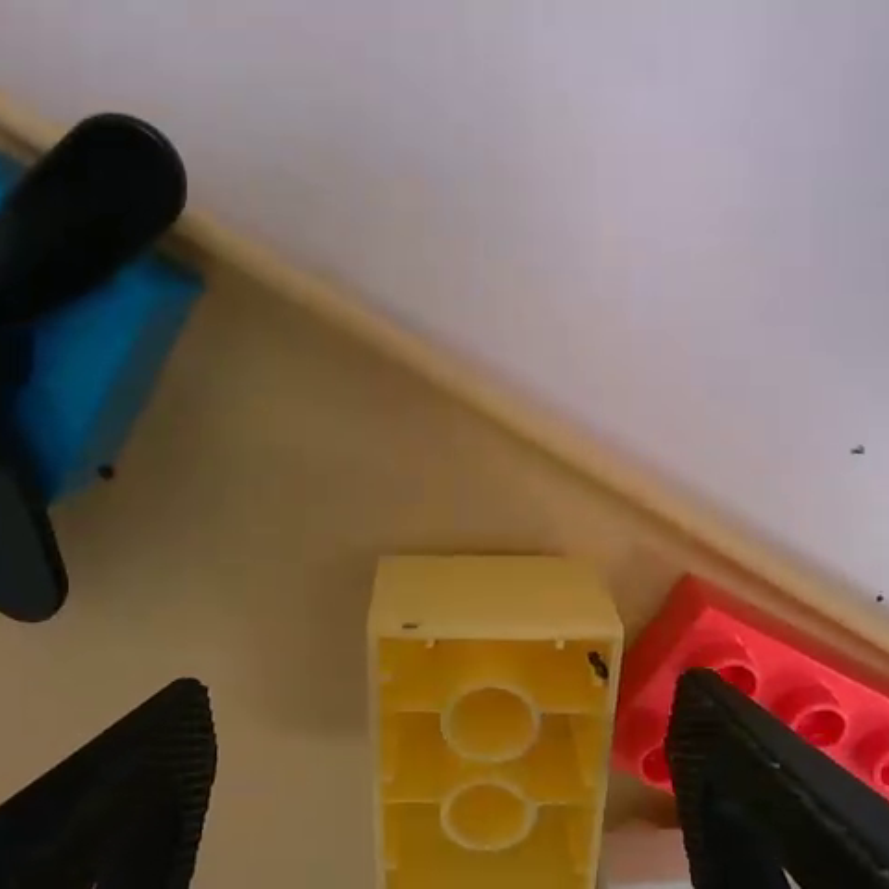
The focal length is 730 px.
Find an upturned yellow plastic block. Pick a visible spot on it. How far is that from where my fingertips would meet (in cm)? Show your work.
Where the fingertips would meet: at (443, 713), depth ≈ 9.5 cm
Upturned yellow plastic block: at (497, 597), depth ≈ 9.9 cm
Forward = object depth - fingertip depth = 9.9 - 9.5 = 0.4 cm
Right of the fingertips ≈ 0.7 cm
Down from the fingertips ≈ -1.5 cm
Straight-line distance = √(forward² + right² + down²) = √(0.4² + 0.7² + (-1.5)²) = 1.7 cm
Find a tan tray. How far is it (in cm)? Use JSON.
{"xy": [267, 558], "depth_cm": 11.5}
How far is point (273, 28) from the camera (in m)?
0.09
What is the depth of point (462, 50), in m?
0.09
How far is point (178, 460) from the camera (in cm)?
10.9
